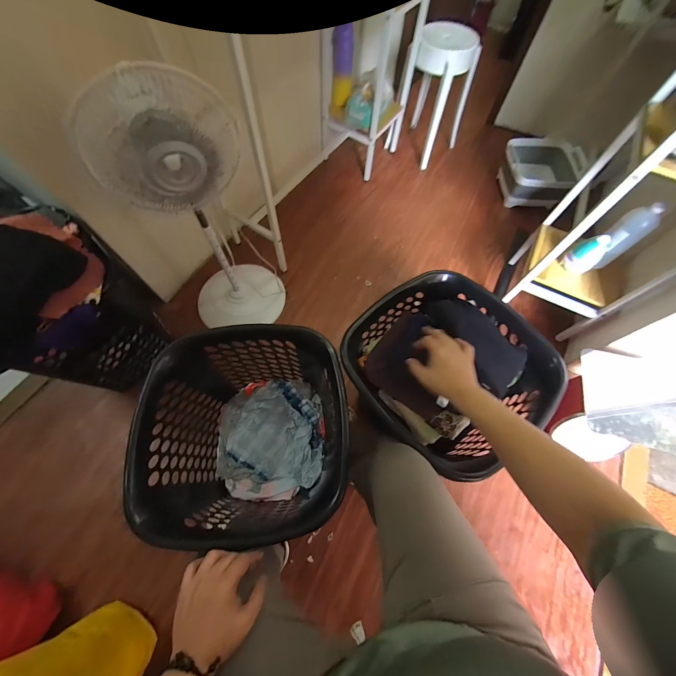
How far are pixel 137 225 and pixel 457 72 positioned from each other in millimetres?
1420

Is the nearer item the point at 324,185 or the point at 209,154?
the point at 209,154

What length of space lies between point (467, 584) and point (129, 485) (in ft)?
1.860

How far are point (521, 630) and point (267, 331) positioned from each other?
2.062ft

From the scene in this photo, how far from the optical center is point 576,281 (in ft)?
3.049

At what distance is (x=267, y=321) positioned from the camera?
114.0 centimetres

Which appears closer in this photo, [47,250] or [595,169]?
[47,250]

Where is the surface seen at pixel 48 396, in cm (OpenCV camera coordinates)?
(-98.3, 19.7, 96.4)

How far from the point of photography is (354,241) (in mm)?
1292

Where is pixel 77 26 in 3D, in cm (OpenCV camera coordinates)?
(-53.5, -63.9, 58.3)

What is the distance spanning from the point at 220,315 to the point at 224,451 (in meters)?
0.518

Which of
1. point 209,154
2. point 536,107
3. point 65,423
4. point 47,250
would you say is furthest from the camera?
point 536,107

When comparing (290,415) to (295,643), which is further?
(290,415)

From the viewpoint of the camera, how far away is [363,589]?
0.755 m

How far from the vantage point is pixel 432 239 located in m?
1.303

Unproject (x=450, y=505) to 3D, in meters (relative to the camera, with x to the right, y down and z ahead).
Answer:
(0.185, 0.276, 0.467)

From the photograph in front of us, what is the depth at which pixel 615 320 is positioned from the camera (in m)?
0.876

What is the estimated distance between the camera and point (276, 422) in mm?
823

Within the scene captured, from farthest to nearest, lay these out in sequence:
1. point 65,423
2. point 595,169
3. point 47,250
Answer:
1. point 65,423
2. point 595,169
3. point 47,250

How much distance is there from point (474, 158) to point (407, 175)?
0.453m

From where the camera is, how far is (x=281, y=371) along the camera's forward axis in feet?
2.599

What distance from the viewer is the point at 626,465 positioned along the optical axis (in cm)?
89.1

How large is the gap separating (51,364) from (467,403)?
3.039 feet
